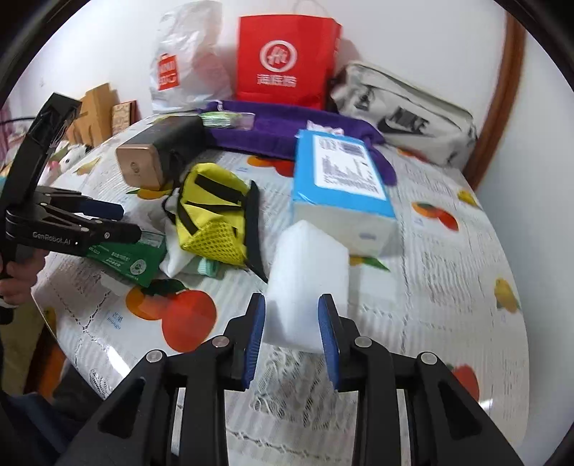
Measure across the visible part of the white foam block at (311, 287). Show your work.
Actual size ≈ 5.0 cm
Edge pixels: (269, 278), (347, 295)
Apparent size = sqrt((347 - 269)^2 + (295 - 278)^2) = 80 px
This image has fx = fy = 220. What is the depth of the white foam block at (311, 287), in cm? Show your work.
Depth = focal length * actual size / apparent size = 220 * 5.0 / 80 = 13.8 cm
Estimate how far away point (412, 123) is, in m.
0.384
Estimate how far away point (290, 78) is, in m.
0.409
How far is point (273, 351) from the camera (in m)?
0.143
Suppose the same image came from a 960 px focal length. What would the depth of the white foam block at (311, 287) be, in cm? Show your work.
Depth = focal length * actual size / apparent size = 960 * 5.0 / 80 = 60.0 cm
